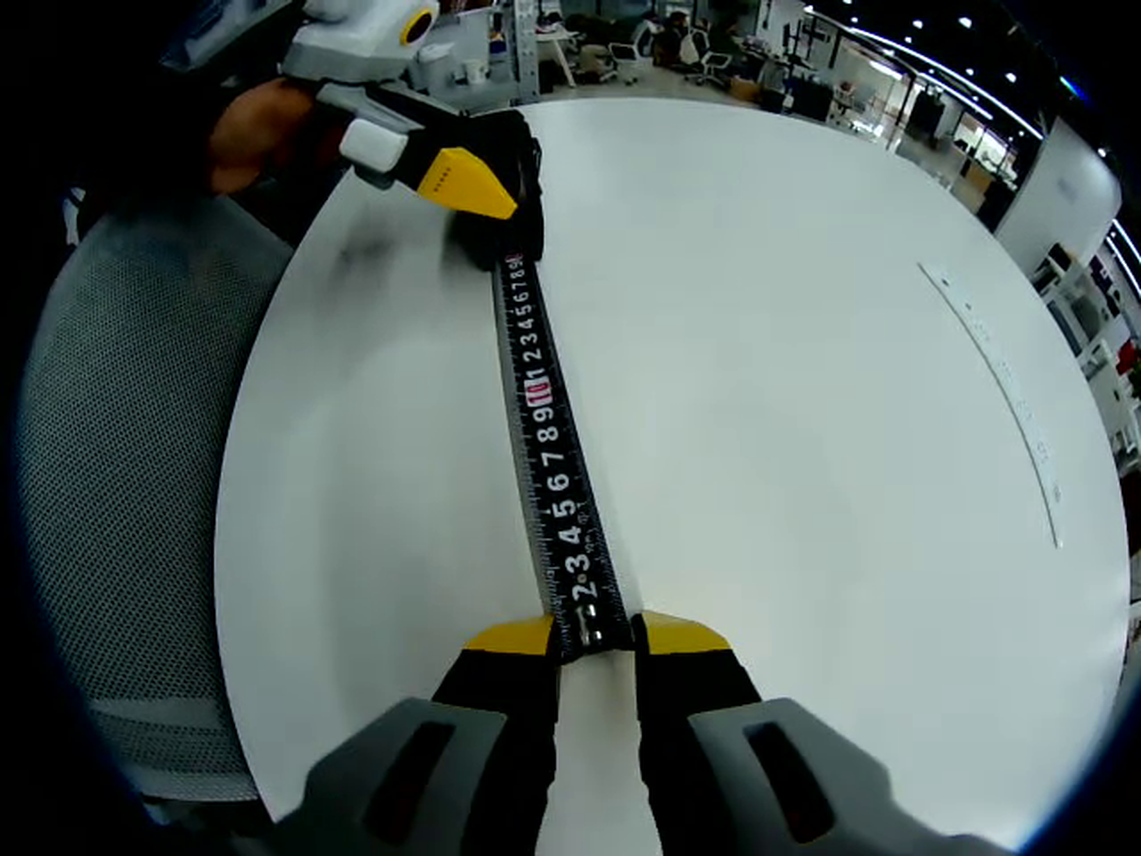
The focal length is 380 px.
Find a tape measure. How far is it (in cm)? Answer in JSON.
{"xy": [564, 526], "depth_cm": 12.8}
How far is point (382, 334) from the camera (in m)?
0.188
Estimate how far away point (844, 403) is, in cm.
16.3
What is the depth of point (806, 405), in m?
0.163
